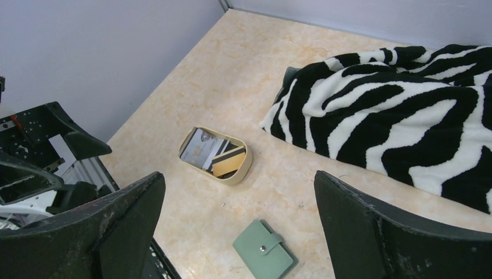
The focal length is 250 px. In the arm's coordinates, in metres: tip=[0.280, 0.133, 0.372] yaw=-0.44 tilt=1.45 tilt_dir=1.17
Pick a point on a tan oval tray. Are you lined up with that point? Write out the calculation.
Tan oval tray: at (241, 174)
Spot straight below the gripper: (319, 258)
Gap right in the picture ~ -0.137 m
Gap up in the picture ~ 0.171 m
Picture right, in the arm's axes = (cos(yaw), sin(yaw)) = (cos(-0.44), sin(-0.44)) = (0.905, -0.426)
Picture up, in the arm's axes = (-sin(yaw), cos(yaw)) = (0.426, 0.905)
Move = gap right * picture right + gap up * picture up = -0.137 * (0.905, -0.426) + 0.171 * (0.426, 0.905) = (-0.051, 0.213) m
Target = tip + move = (0.280, 0.133) + (-0.051, 0.213) = (0.229, 0.346) m
Length of the move = sqrt((-0.051)**2 + 0.213**2) = 0.219 m
Lined up (within 0.02 m)? 0.219 >= 0.02, so no
